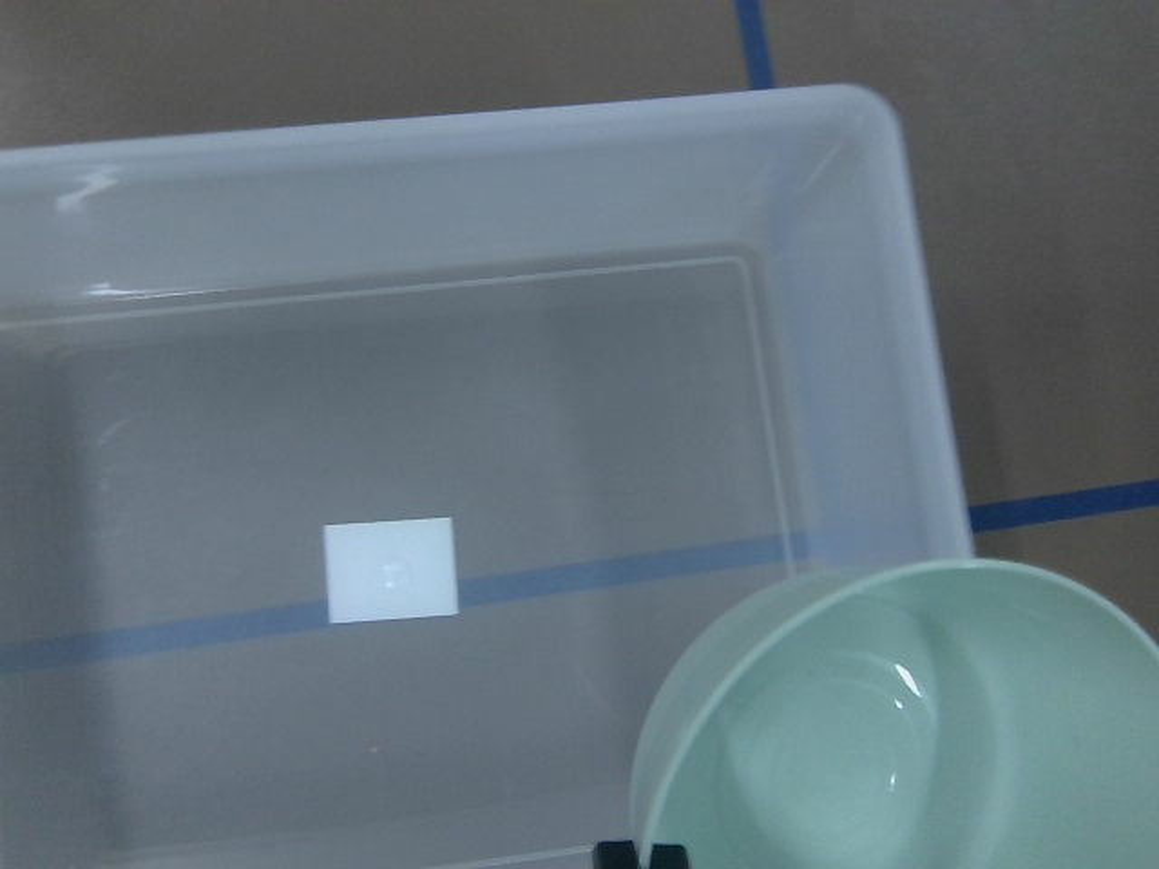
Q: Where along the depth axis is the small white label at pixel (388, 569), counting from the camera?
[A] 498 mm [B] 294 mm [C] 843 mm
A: B
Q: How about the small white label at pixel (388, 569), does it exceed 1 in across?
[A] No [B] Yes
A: B
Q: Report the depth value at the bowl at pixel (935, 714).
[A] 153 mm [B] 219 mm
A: B
